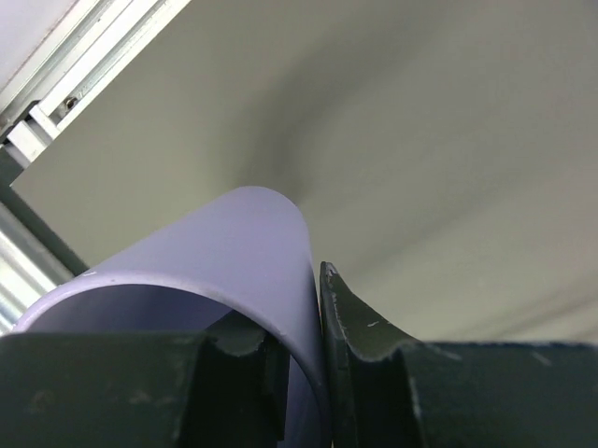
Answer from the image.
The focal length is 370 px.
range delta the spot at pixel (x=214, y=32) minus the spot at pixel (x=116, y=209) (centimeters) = -5.2
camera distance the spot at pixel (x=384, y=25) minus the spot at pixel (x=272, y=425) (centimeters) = 11.8
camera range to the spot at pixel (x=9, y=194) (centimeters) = 28.4
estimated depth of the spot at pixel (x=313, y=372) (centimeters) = 8.4
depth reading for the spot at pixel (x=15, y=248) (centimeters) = 28.6
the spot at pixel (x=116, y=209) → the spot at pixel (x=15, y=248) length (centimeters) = 10.2
